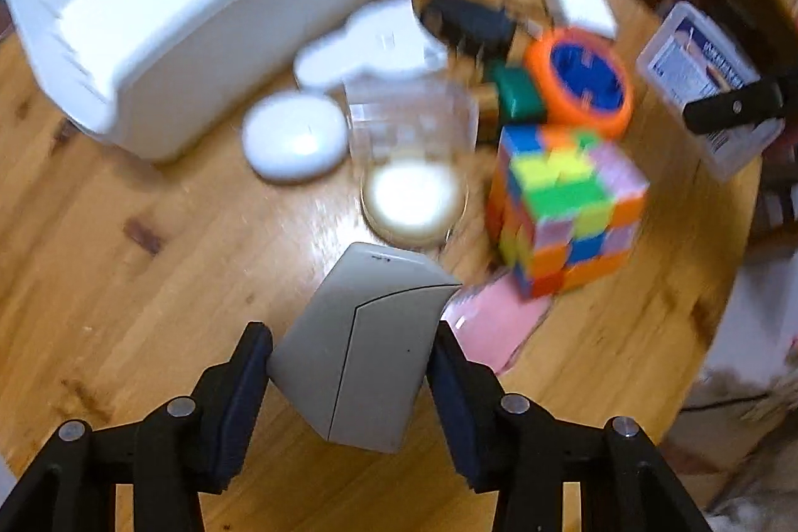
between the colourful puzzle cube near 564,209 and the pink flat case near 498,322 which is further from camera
The pink flat case

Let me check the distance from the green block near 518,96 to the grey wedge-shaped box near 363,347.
14.5 cm

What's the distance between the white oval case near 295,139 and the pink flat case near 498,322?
13.1 cm

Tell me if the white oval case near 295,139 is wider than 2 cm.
Yes

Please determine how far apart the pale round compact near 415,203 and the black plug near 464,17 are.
11.8 cm

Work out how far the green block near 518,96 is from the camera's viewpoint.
17.1 cm

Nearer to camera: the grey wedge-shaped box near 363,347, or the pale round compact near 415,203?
The grey wedge-shaped box

